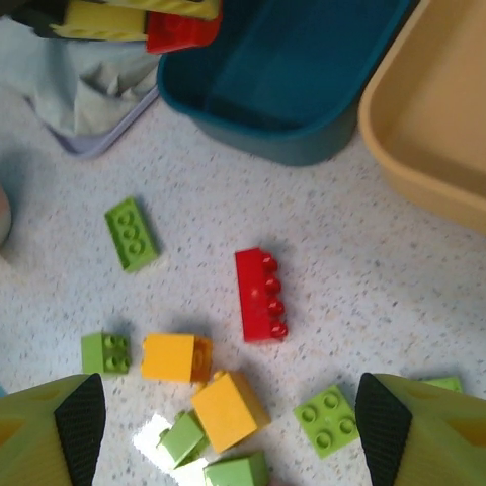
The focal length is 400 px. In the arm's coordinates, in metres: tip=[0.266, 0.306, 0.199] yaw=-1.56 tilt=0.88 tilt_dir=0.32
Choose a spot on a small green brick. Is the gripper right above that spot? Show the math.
Small green brick: at (327, 419)
Spot straight below the gripper: (326, 397)
Error right in the image ≈ -0.001 m
Error up in the image ≈ -0.013 m
Image right, in the arm's axes = (cos(yaw), sin(yaw)) = (cos(-1.56), sin(-1.56)) = (0.011, -1.000)
Image up, in the arm's axes = (-sin(yaw), cos(yaw)) = (1.000, 0.011)
Move = error right * image right + error up * image up = -0.001 * (0.011, -1.000) + (-0.013) * (1.000, 0.011) = (-0.013, 0.001) m
Goal = tip + move = (0.266, 0.306) + (-0.013, 0.001) = (0.253, 0.307) m
Length of the move = sqrt((-0.013)^2 + 0.001^2) = 0.013 m
Lined up (within 0.02 m)? 0.013 < 0.02, so yes
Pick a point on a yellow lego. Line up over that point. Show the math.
Yellow lego: at (230, 412)
Spot straight below the gripper: (326, 397)
Error right in the image ≈ -0.058 m
Error up in the image ≈ -0.008 m
Image right, in the arm's axes = (cos(yaw), sin(yaw)) = (cos(-1.56), sin(-1.56)) = (0.011, -1.000)
Image up, in the arm's axes = (-sin(yaw), cos(yaw)) = (1.000, 0.011)
Move = error right * image right + error up * image up = -0.058 * (0.011, -1.000) + (-0.008) * (1.000, 0.011) = (-0.009, 0.058) m
Goal = tip + move = (0.266, 0.306) + (-0.009, 0.058) = (0.257, 0.364) m
Length of the move = sqrt((-0.009)^2 + 0.058^2) = 0.059 m
Lined up before the move (within 0.02 m)? 0.059 >= 0.02, so no
